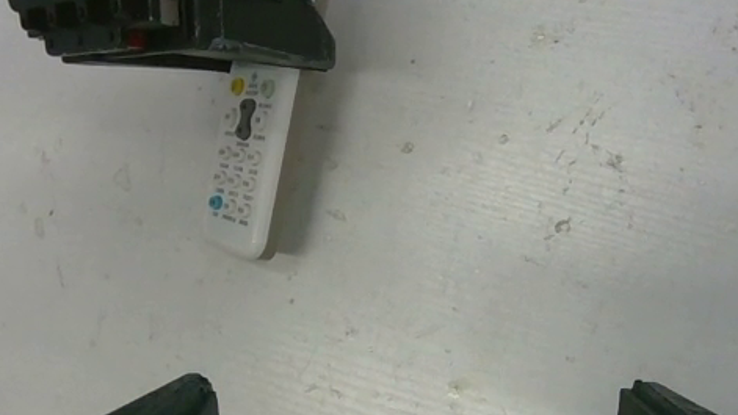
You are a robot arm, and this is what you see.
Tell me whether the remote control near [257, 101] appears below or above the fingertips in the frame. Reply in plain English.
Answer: The remote control near [257, 101] appears above the fingertips in the frame.
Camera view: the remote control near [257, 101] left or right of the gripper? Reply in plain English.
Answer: Aligning the TCP with the remote control near [257, 101] requires a shift to the left.
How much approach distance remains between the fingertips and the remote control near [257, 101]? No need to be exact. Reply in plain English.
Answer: The approach depth from the fingertips to the remote control near [257, 101] is about 18 centimetres.
